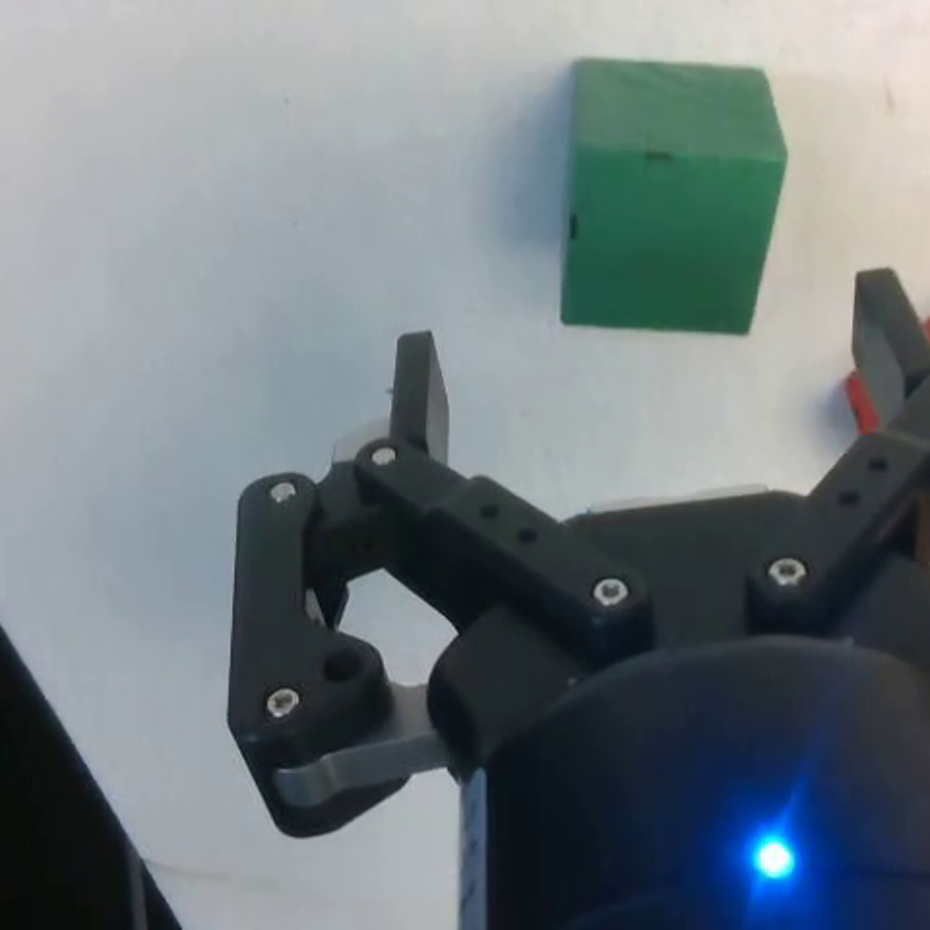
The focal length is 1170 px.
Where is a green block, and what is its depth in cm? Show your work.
Position in the image: (669, 196)
Opposite edges: (666, 331), (683, 64)
Span in the image = √((683 - 666)² + (331 - 64)²) = 268 px
True span ≈ 6.7 cm
Distance = focal length × true span / span in the image = 1170 × 6.7 / 268 = 29.2 cm
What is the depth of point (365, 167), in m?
0.330
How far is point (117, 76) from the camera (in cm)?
31.7
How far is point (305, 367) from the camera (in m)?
0.377
